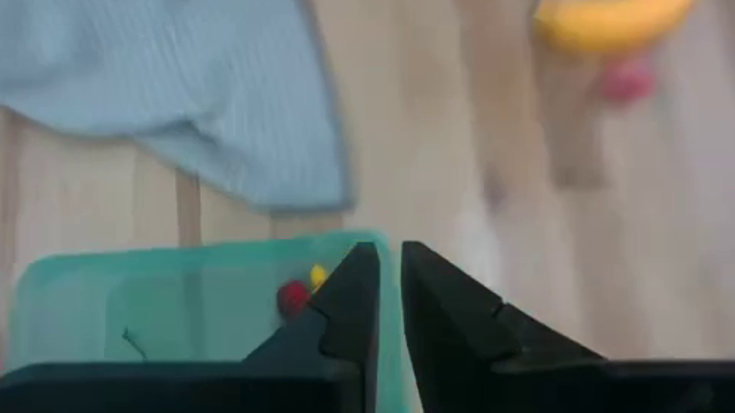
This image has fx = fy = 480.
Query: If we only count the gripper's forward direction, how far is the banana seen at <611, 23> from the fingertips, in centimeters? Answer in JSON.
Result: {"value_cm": 21.2}
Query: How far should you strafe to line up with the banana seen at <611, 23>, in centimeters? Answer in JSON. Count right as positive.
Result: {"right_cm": 15.3}
